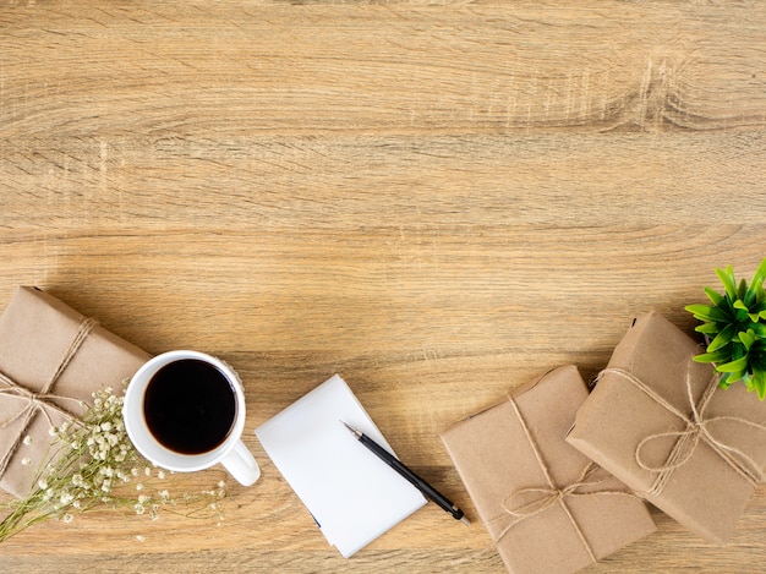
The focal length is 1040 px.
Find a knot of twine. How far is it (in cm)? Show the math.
Pixel: (551, 493)
Edge pixels: (519, 488), (634, 497)
Apparent span = √((634 − 519)² + (497 − 488)²) = 115 px
True span ≈ 9.2 cm
Depth = focal length × true span ÷ apparent span = 1040 × 9.2 ÷ 115 = 83.2 cm
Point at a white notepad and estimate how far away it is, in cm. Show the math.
Pixel: (337, 468)
Edge pixels: (295, 402), (381, 534)
Apparent span = √((381 − 295)² + (534 − 402)²) = 158 px
True span ≈ 12.9 cm
Depth = focal length × true span ÷ apparent span = 1040 × 12.9 ÷ 158 = 84.9 cm
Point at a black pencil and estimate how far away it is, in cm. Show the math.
Pixel: (409, 475)
Edge pixels: (340, 421), (470, 523)
Apparent span = √((470 − 340)² + (523 − 421)²) = 165 px
True span ≈ 13.3 cm
Depth = focal length × true span ÷ apparent span = 1040 × 13.3 ÷ 165 = 83.8 cm
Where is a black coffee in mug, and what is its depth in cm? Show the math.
Pixel: (190, 406)
Edge pixels: (170, 362), (208, 451)
Apparent span = √((208 − 170)² + (451 − 362)²) = 97 px
True span ≈ 7.4 cm
Depth = focal length × true span ÷ apparent span = 1040 × 7.4 ÷ 97 = 79.3 cm
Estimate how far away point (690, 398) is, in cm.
79.9
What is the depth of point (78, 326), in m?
0.813
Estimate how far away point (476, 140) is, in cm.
86.3
